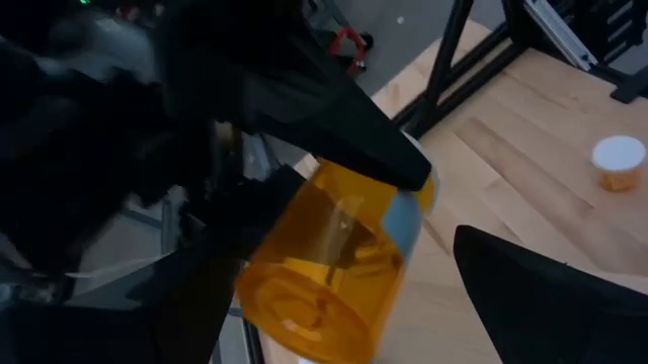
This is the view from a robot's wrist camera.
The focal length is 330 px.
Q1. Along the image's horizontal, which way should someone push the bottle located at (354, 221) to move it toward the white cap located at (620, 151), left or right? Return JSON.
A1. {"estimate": "right"}

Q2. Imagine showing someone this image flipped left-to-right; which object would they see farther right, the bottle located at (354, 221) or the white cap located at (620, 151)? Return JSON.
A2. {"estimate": "the bottle"}

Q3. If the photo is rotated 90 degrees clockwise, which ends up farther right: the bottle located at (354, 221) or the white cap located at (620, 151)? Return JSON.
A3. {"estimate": "the white cap"}

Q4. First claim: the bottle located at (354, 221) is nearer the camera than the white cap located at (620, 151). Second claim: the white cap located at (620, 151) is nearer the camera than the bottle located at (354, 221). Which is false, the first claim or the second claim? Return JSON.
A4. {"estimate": "the second claim"}

